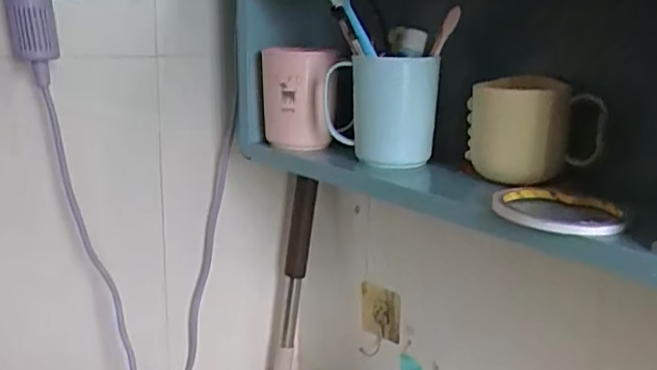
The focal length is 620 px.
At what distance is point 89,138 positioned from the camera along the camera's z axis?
103.0 cm

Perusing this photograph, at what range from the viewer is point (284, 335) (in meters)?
0.826

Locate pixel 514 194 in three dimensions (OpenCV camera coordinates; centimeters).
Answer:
(13.5, 0.7, 44.8)

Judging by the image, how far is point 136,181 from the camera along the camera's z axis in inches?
43.01

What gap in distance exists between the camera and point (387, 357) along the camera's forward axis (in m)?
0.828

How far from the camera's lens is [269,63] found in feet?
1.937

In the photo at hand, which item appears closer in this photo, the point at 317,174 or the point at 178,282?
the point at 317,174

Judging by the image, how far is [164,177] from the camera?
1.067 m

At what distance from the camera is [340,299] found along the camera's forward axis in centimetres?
83.8

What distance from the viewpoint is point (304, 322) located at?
2.773 ft

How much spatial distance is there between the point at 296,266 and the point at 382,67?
0.353 metres

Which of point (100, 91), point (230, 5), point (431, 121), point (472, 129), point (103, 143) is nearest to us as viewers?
point (472, 129)

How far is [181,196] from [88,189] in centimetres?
17.3

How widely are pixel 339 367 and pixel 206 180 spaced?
41.3 centimetres

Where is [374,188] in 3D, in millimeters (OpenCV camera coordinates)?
(41, 3, 551)

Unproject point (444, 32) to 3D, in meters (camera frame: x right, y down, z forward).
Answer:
(0.101, -0.132, 0.536)

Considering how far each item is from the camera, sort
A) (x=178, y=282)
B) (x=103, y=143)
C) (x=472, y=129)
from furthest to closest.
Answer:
1. (x=178, y=282)
2. (x=103, y=143)
3. (x=472, y=129)

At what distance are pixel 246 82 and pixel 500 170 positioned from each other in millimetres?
291

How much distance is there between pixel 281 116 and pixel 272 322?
34.5cm

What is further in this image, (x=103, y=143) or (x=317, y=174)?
(x=103, y=143)

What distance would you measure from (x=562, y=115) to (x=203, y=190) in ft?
2.466

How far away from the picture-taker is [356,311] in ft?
2.753

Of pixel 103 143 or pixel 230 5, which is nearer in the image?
pixel 230 5
